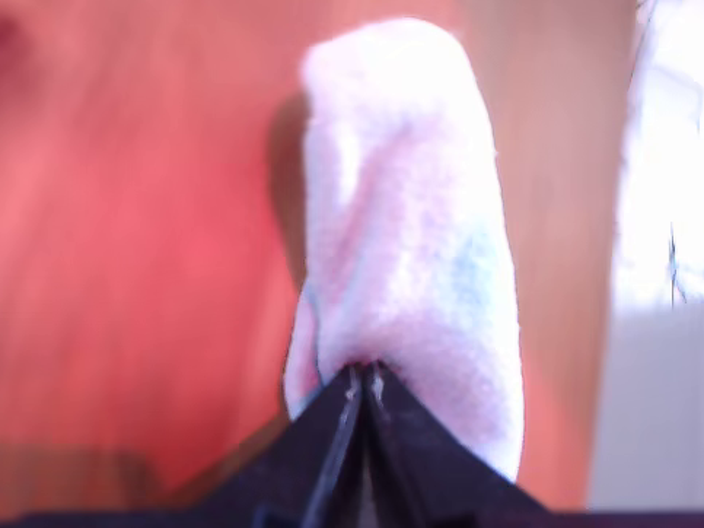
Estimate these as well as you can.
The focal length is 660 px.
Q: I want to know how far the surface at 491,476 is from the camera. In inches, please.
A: Around 3.5 inches.
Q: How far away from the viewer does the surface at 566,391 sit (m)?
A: Roughly 0.156 metres.
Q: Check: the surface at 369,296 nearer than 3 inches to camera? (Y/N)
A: N.
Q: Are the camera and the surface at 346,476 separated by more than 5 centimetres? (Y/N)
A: Y.
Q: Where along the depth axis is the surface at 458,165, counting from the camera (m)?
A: About 0.129 metres from the camera.
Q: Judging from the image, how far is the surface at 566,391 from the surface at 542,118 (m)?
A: It comes to 0.066 metres.
